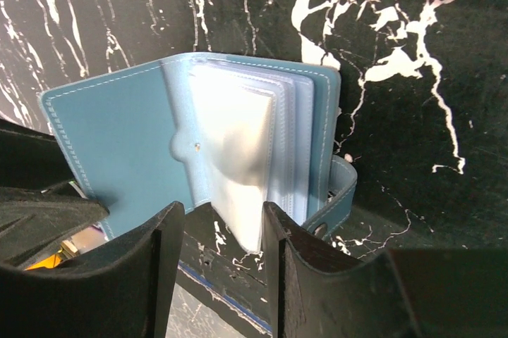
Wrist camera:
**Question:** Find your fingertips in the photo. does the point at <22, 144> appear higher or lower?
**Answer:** higher

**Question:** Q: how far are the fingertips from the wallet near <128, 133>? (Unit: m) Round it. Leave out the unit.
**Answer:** 0.06

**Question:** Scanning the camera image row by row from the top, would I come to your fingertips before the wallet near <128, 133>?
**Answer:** no

